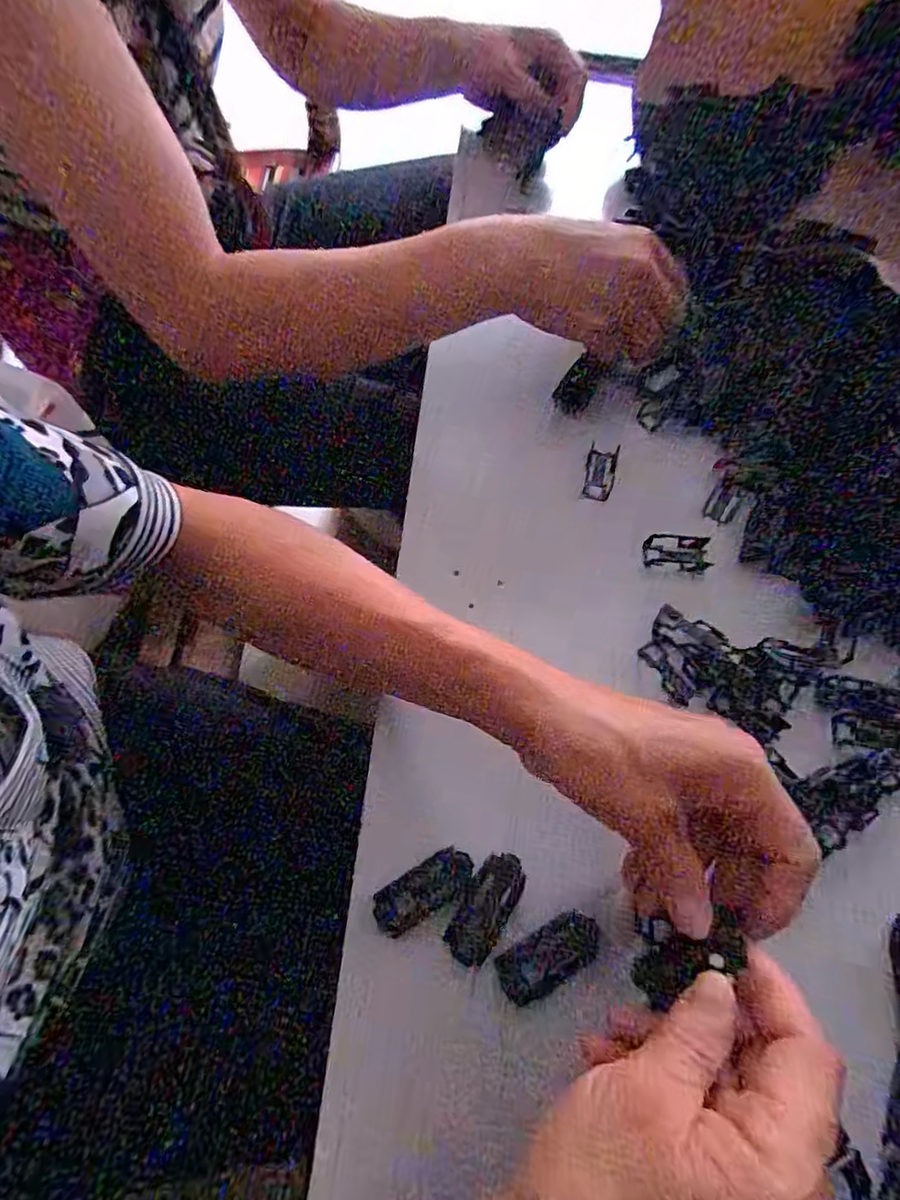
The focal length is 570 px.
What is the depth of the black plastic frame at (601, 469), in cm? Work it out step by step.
Edge pixels: (594, 444), (585, 499)
Actual span ≈ 3.8 cm
Span in the image = √((594 − 585)² + (499 − 444)²) = 56 px
Distance = focal length × actual span ÷ span in the image = 570 × 3.8 ÷ 56 = 38.7 cm
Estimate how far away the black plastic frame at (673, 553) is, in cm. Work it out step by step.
Edge pixels: (641, 559), (713, 565)
Actual span ≈ 4.6 cm
Span in the image = √((713 − 641)² + (565 − 559)²) = 72 px
Distance = focal length × actual span ÷ span in the image = 570 × 4.6 ÷ 72 = 36.4 cm
